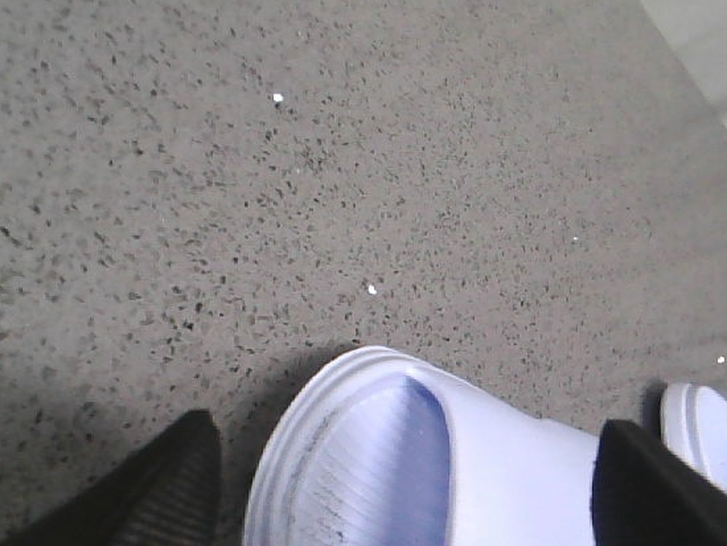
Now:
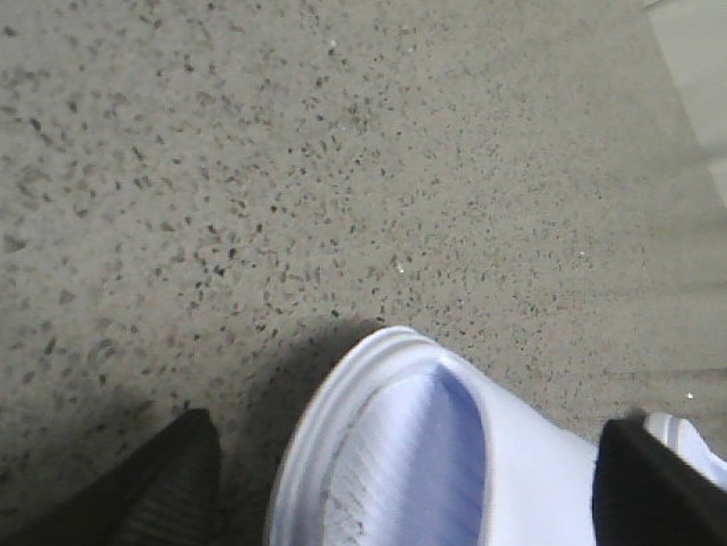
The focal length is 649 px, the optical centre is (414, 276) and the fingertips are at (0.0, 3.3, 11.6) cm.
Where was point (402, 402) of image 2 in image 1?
[375, 416]
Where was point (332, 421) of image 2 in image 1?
[290, 446]
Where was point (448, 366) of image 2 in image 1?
[415, 377]
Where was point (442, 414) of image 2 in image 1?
[422, 421]
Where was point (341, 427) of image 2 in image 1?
[297, 451]
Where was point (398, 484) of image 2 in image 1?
[381, 492]
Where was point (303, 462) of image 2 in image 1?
[266, 485]
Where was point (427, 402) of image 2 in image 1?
[403, 412]
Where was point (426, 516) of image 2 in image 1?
[415, 517]
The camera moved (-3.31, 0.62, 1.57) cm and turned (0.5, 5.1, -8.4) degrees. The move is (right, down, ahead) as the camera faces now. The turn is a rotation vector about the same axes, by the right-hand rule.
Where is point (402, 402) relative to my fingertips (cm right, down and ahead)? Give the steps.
In image 1: (375, 416)
Lens distortion: small
With the camera's turn undone = (375, 416) rotated by (-0.5, -5.1, 8.4) degrees = (296, 412)
Disparity in x = 296 - 402 = -106 px
Pixels from centre = 296 - 414 = -118 px
Depth = (focal length * move right - pixels from centre * move ahead) / disparity = (649 * (-3.31) - (-118) * 1.57) / (-106) = (-2148.19 - (-185.26)) / (-106) = -1962.93 / (-106) = 18.5 cm
Right of the camera = (x - centre x) * depth / focal length = (402 - 414) * 18.5 / 649 = -0.3 cm
Down from the camera = (y - centre y) * depth / focal length = (402 - 276) * 18.5 / 649 = 3.6 cm
From the fingertips = (right, down, depth) - fingertips = (-0.3, 3.6, 18.5) - (0.0, 3.3, 11.6) = (-0.3, 0.3, 6.9) cm
Between the fingers? no
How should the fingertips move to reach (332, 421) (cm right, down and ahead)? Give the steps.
In image 1: (290, 446)
Lens distortion: small
With the camera's turn undone = (290, 446) rotated by (-0.5, -5.1, 8.4) degrees = (204, 431)
Disparity in x = 204 - 332 = -128 px
Pixels from centre = 204 - 414 = -210 px
Depth = (focal length * move right - pixels from centre * move ahead) / disparity = (649 * (-3.31) - (-210) * 1.57) / (-128) = (-2148.19 - (-329.7)) / (-128) = -1818.49 / (-128) = 14.2 cm
Right of the camera = (x - centre x) * depth / focal length = (332 - 414) * 14.2 / 649 = -1.8 cm
Down from the camera = (y - centre y) * depth / focal length = (421 - 276) * 14.2 / 649 = 3.2 cm
From the fingertips = (right, down, depth) - fingertips = (-1.8, 3.2, 14.2) - (0.0, 3.3, 11.6) = (-1.8, -0.1, 2.6) cm
Between the fingers? no
